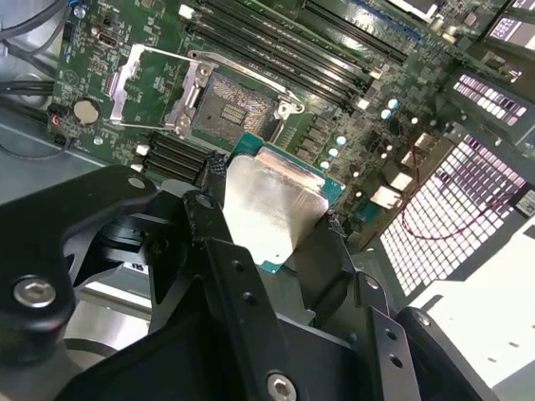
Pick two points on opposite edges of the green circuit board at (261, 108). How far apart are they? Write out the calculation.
Physical size ≈ 31.2 cm
Opposite edges: (63, 108), (436, 108)
Size in pixels = 436 - 63 = 373 px
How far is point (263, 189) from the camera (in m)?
0.137
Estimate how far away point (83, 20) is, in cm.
27.9
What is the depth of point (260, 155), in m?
0.139
